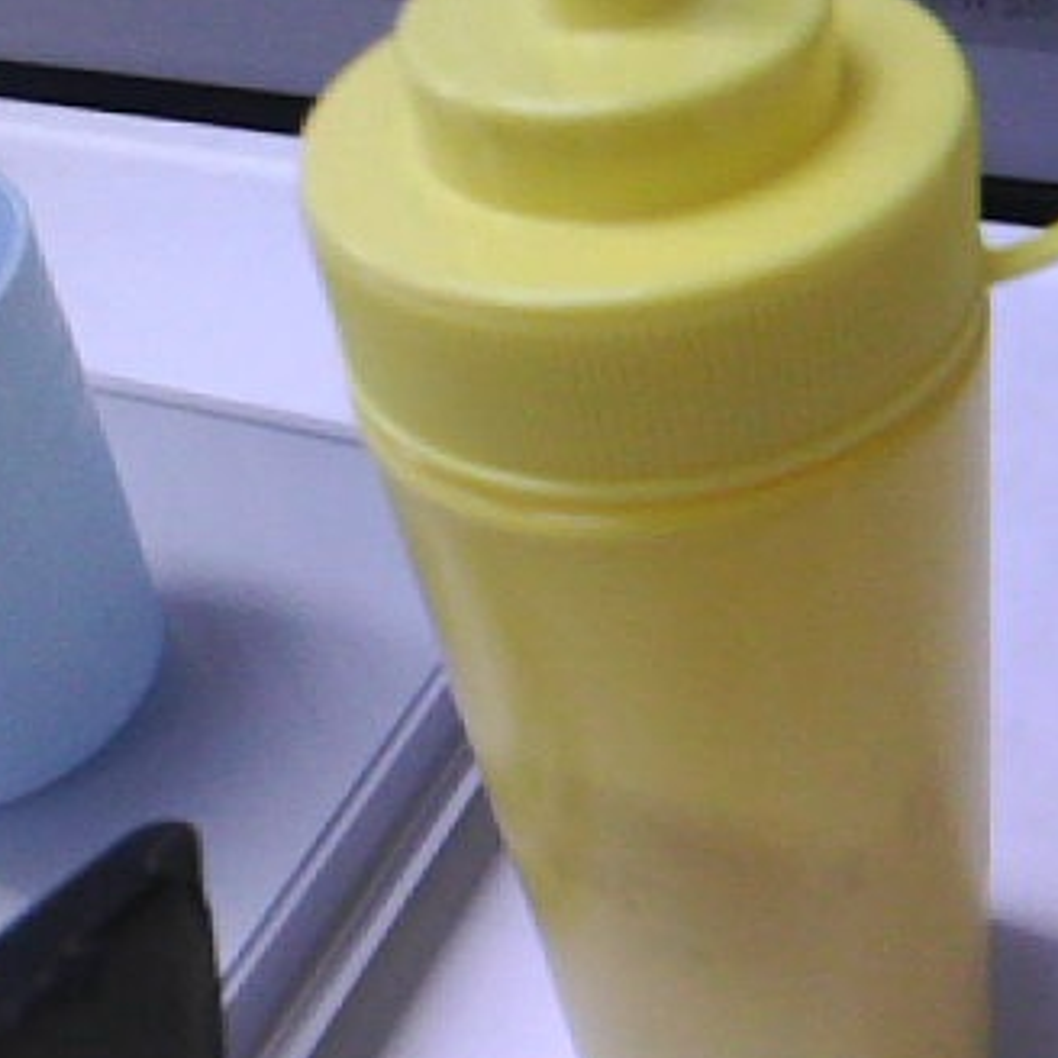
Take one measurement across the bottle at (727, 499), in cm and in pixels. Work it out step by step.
Real span ≈ 5.6 cm
Endpoints: (396, 501), (986, 498)
Span in pixels = √((986 - 396)² + (501 - 498)²) = 590 px
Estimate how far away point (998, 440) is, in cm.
35.3
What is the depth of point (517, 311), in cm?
12.4
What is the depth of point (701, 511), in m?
0.137
